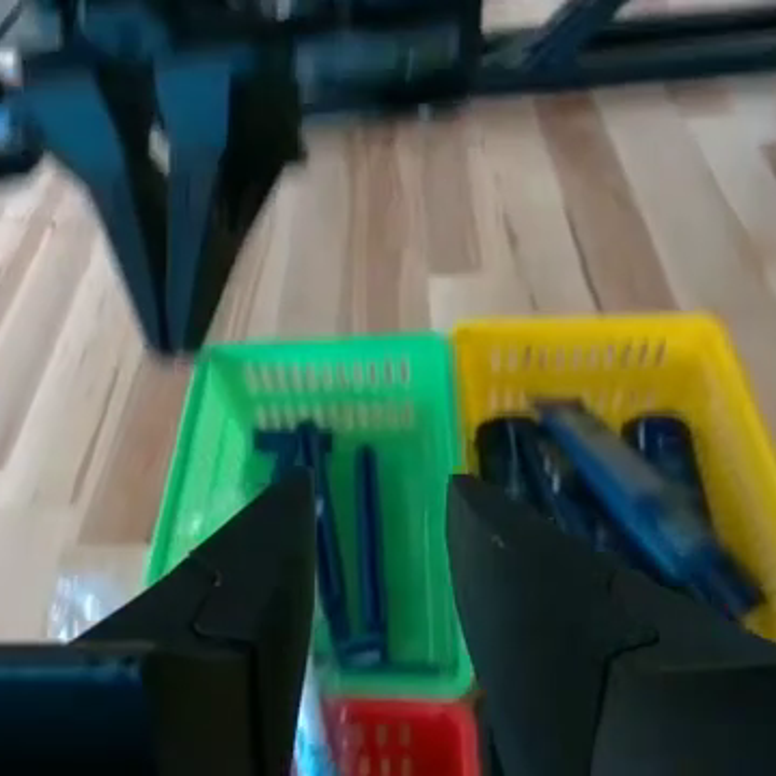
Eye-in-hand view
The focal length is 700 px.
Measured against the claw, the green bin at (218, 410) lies left.
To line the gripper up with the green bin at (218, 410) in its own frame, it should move 5.7 cm to the left and 6.2 cm down.
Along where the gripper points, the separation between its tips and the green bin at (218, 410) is 20.6 cm.
